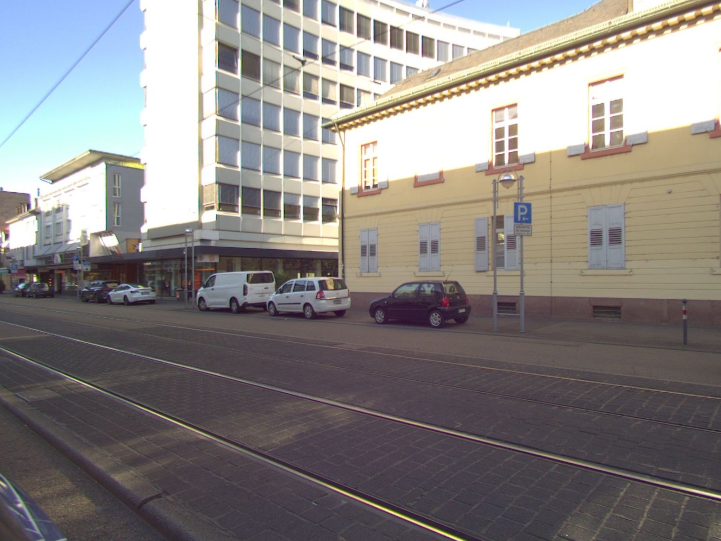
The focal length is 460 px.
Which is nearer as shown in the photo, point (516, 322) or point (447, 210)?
point (516, 322)

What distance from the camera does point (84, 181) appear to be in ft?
163

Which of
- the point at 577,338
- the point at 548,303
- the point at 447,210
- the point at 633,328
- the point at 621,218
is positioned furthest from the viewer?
the point at 447,210

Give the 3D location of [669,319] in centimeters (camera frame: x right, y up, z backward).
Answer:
(918, -141, -1322)

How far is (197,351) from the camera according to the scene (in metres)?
9.60

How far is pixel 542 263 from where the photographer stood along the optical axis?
1592 cm

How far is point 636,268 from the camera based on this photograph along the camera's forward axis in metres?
13.9

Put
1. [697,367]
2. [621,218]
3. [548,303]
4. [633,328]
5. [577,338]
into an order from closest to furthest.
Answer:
[697,367] → [577,338] → [633,328] → [621,218] → [548,303]

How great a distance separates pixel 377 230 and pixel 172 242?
2156cm

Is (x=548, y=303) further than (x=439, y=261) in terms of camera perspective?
No

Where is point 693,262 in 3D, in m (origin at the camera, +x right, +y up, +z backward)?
(9.63, 0.21, -12.81)

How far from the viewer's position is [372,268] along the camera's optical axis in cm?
2156

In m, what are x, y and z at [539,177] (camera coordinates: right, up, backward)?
(6.34, 3.19, -16.04)

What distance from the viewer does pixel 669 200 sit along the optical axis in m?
13.3

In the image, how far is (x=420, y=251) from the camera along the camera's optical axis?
64.6ft

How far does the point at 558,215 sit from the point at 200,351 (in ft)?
40.0

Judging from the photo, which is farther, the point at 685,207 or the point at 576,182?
the point at 576,182

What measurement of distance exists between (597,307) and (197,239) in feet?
79.4

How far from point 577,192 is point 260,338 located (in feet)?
36.6

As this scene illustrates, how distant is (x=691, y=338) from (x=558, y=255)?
5.26 m

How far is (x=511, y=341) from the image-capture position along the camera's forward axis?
11.4 meters

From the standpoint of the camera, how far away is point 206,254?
30.2 metres

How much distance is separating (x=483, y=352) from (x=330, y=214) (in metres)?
30.2
